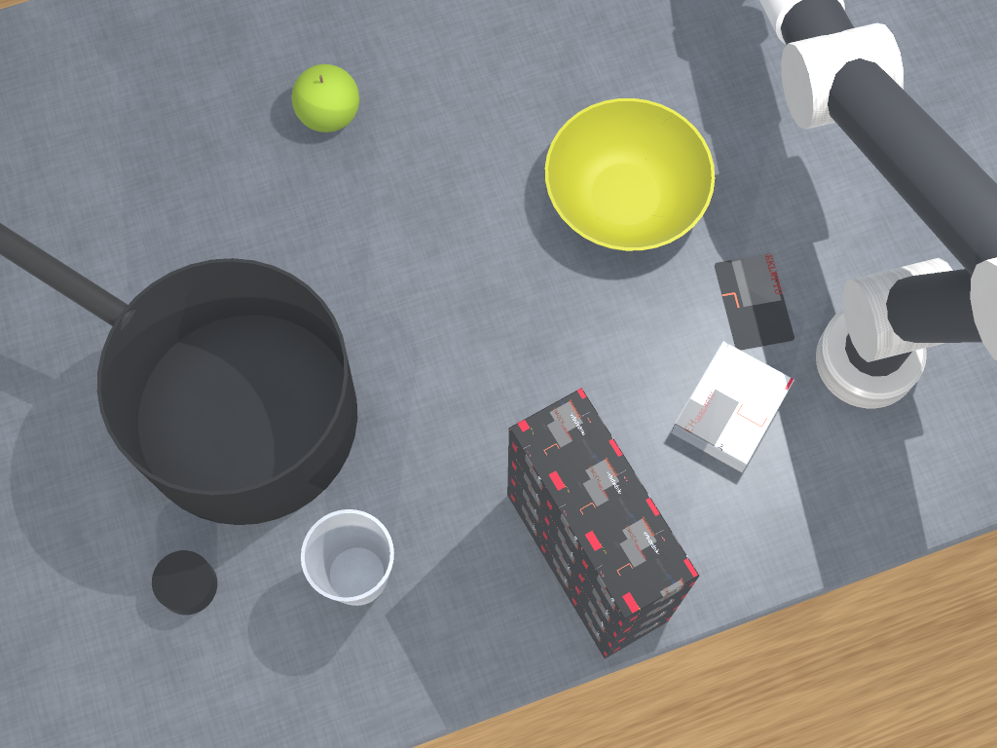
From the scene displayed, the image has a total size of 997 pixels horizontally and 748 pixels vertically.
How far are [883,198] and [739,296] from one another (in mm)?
170

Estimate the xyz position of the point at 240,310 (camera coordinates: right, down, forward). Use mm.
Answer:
(-229, -56, 1255)

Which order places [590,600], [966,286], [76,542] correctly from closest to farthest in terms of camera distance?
[966,286] → [590,600] → [76,542]

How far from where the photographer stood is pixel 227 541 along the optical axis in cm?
120.3

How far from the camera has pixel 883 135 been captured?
3.363 feet

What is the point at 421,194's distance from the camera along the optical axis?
1310 mm

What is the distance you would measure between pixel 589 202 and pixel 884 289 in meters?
0.305

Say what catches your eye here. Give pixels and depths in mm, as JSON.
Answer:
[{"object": "bowl", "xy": [629, 174], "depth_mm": 1312}, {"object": "cup", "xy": [348, 556], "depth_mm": 1194}]

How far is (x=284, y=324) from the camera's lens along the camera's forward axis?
1263 mm

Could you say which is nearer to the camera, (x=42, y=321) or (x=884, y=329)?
(x=884, y=329)

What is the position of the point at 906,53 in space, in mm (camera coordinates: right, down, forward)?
(392, -308, 1359)

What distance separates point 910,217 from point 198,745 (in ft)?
2.560

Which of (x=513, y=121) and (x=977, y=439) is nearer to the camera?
(x=977, y=439)

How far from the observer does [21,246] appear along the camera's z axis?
3.764 feet

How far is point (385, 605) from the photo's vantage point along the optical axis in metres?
1.185

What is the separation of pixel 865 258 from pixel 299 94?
1.757 ft

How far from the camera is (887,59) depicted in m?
1.093

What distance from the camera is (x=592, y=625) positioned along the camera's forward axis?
113.8cm
